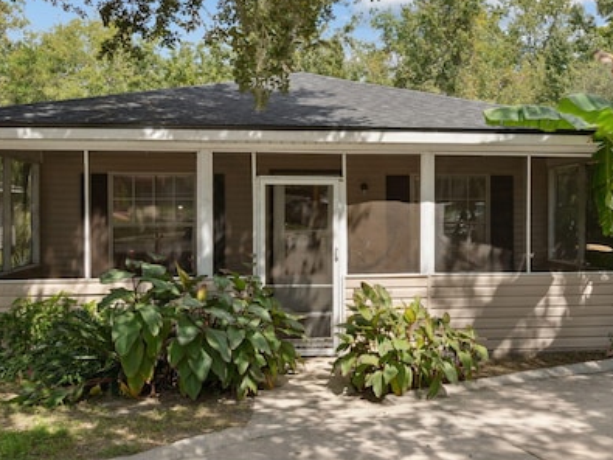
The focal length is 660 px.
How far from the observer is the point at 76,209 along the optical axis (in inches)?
332

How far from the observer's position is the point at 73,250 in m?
8.47

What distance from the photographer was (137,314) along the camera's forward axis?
20.9 ft

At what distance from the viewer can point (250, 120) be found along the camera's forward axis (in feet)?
26.1

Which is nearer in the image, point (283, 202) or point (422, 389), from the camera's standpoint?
point (422, 389)

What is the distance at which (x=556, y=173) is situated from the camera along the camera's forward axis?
27.6ft

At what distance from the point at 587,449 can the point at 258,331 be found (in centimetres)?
315

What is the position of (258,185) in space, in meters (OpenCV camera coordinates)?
(-0.58, -0.55, 8.25)

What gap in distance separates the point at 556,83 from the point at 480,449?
1437 inches

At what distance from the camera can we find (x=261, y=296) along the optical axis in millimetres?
7256

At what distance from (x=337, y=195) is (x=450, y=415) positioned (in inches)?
130

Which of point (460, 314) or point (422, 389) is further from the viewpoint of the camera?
point (460, 314)

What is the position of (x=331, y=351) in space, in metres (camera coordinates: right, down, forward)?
(0.32, 1.50, 8.26)

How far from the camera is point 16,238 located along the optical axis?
28.8ft

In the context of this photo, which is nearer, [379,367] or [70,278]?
[379,367]

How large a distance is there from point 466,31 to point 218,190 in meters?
26.9

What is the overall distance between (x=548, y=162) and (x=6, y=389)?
21.9 feet

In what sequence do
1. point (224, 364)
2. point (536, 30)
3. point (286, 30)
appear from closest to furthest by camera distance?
1. point (224, 364)
2. point (286, 30)
3. point (536, 30)

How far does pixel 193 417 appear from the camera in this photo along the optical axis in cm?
595

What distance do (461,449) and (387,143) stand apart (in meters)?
3.96

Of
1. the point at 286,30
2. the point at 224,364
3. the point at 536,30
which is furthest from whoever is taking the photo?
the point at 536,30

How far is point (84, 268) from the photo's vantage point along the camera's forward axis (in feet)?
26.8

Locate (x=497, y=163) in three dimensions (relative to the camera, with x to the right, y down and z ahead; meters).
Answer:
(2.45, -0.85, 8.28)
